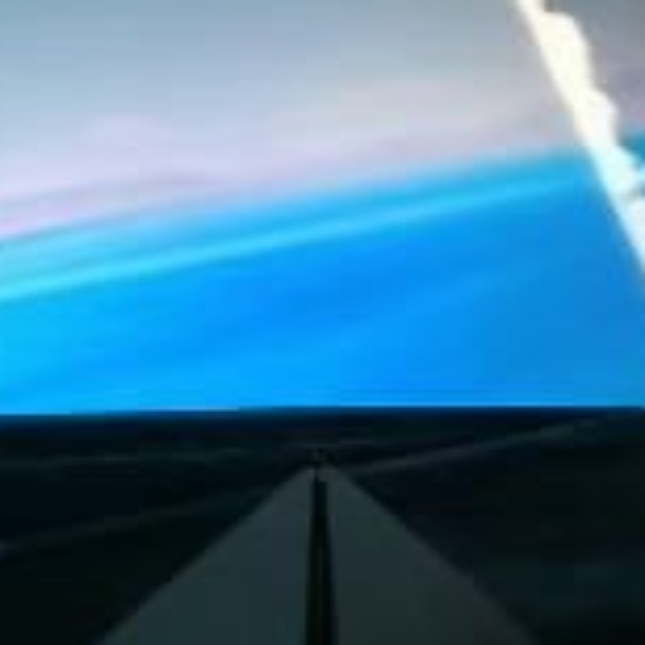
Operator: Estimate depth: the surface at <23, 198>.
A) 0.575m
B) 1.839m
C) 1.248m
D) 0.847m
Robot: A) 0.575m
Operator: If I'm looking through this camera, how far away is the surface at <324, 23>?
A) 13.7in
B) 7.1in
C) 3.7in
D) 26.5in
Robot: D) 26.5in
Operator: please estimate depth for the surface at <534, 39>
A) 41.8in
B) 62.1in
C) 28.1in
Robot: C) 28.1in
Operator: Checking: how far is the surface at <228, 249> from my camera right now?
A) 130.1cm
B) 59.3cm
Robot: B) 59.3cm
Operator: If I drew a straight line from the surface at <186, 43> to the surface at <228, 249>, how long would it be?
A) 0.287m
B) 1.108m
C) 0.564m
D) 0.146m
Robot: D) 0.146m
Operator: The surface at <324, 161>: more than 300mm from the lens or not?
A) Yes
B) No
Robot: A) Yes
